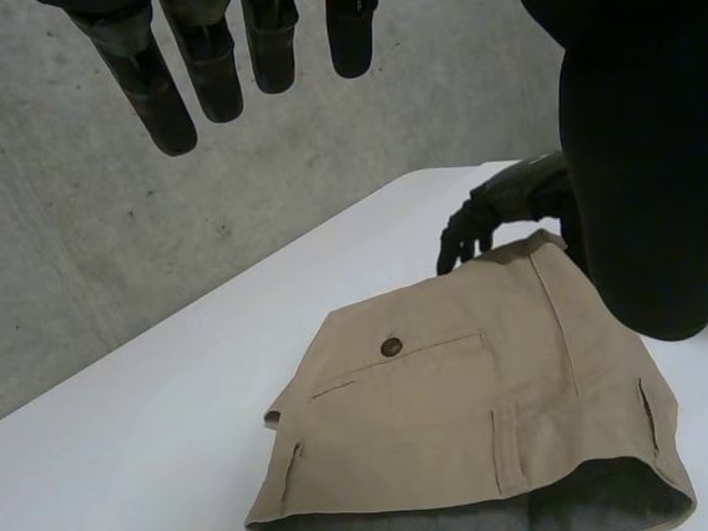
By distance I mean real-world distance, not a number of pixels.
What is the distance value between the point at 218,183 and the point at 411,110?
47.0cm

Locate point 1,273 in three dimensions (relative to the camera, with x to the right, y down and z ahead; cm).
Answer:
(-40.8, 0.9, 57.3)

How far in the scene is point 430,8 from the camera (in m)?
1.026

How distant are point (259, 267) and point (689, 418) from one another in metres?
0.606

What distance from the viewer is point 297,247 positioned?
0.803 metres

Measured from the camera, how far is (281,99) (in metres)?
0.800

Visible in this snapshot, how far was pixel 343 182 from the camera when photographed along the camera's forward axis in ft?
2.984

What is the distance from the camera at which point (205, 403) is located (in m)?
0.467

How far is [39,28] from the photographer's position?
57.3cm

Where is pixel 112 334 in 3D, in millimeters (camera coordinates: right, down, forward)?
(-323, 93, 662)

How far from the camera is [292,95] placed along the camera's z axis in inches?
32.06

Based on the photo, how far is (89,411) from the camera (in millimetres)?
529

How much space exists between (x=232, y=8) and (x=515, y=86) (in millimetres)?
824

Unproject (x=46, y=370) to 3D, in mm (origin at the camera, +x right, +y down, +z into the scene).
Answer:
(-382, 131, 614)

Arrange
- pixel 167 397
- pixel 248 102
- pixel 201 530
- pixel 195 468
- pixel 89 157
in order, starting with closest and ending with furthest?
pixel 201 530 < pixel 195 468 < pixel 167 397 < pixel 89 157 < pixel 248 102

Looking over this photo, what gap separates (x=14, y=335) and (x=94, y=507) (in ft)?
1.001

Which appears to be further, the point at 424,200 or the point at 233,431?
the point at 424,200

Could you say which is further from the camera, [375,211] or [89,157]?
[375,211]

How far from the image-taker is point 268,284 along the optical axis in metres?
0.691

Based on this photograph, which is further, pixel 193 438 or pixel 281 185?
pixel 281 185

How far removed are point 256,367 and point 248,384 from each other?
0.029 meters

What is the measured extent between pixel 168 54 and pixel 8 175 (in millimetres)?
258

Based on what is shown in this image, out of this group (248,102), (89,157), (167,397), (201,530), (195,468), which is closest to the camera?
(201,530)
